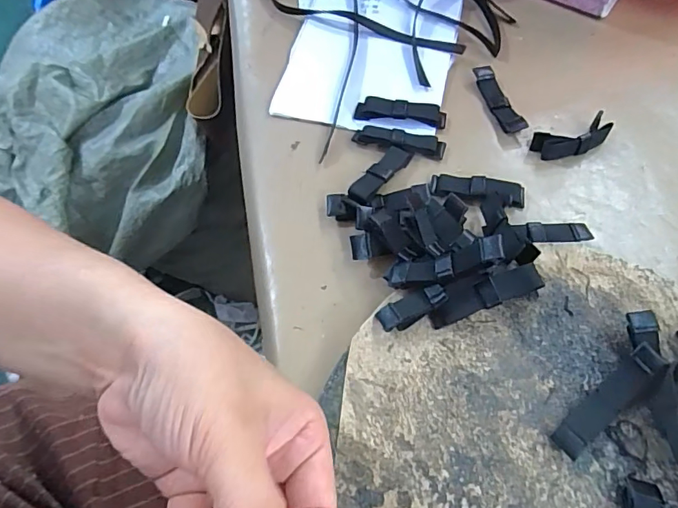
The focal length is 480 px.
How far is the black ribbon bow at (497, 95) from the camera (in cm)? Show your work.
Edge pixels: (476, 67), (518, 132)
Actual size ≈ 6.2 cm
Size in the image = √((518 − 476)² + (132 − 67)²) = 77 px
Distance = focal length × actual size ÷ size in the image = 480 × 6.2 ÷ 77 = 38.6 cm
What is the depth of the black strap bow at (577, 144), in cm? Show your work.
Edge pixels: (530, 150), (613, 123)
Actual size ≈ 6.5 cm
Size in the image = √((613 − 530)² + (150 − 123)²) = 87 px
Distance = focal length × actual size ÷ size in the image = 480 × 6.5 ÷ 87 = 35.9 cm
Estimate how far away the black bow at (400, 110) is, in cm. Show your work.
Edge pixels: (355, 107), (446, 118)
Actual size ≈ 7.0 cm
Size in the image = √((446 − 355)² + (118 − 107)²) = 92 px
Distance = focal length × actual size ÷ size in the image = 480 × 7.0 ÷ 92 = 36.5 cm
